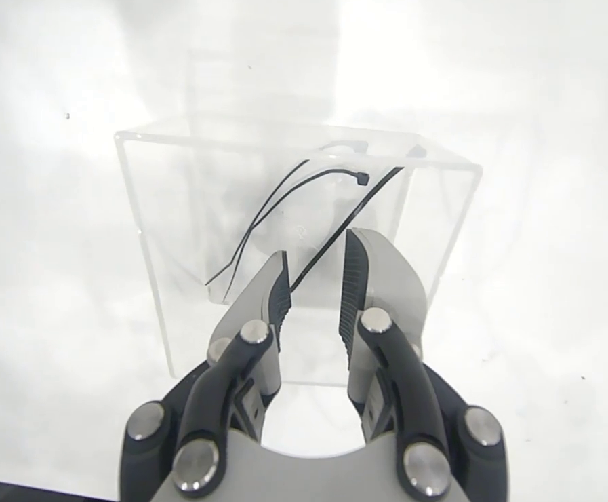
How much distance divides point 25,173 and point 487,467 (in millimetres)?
182

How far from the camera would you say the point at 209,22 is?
101 millimetres

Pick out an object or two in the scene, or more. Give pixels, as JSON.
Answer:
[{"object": "black zip tie", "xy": [343, 226]}, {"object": "clear box", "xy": [261, 136]}]

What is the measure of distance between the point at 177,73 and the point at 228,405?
0.357 feet

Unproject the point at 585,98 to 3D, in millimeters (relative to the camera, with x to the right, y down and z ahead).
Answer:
(104, -56, 108)

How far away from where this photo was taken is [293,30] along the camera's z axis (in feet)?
0.332

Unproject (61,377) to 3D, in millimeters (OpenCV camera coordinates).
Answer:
(-150, 79, 194)

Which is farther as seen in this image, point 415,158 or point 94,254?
point 94,254

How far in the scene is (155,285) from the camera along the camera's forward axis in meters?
0.155

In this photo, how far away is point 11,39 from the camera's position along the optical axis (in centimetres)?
10.4

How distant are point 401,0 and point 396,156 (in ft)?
0.161

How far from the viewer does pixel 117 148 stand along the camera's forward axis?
0.122 meters

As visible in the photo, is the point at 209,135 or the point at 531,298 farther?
the point at 531,298

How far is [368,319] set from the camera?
0.276 ft

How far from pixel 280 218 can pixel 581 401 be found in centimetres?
23.4

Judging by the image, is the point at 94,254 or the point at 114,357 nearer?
the point at 94,254

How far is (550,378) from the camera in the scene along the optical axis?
18.4 cm

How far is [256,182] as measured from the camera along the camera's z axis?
0.127 meters
